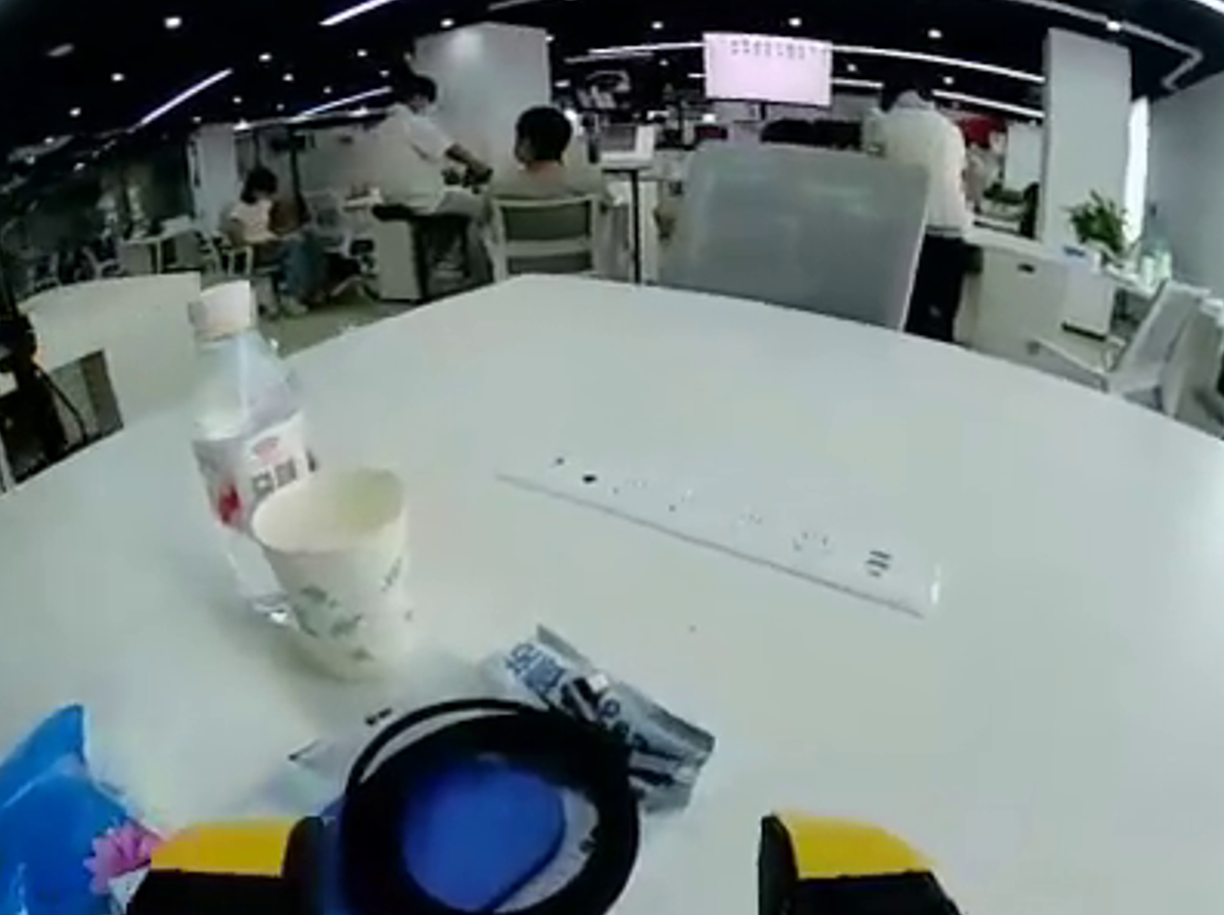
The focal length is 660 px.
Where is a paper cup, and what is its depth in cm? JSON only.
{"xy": [331, 553], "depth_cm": 25.3}
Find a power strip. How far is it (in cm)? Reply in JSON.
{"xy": [846, 559], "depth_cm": 35.5}
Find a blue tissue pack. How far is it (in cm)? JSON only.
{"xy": [10, 873], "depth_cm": 17.2}
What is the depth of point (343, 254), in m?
4.179
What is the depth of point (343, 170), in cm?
487.0
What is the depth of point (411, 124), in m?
3.124
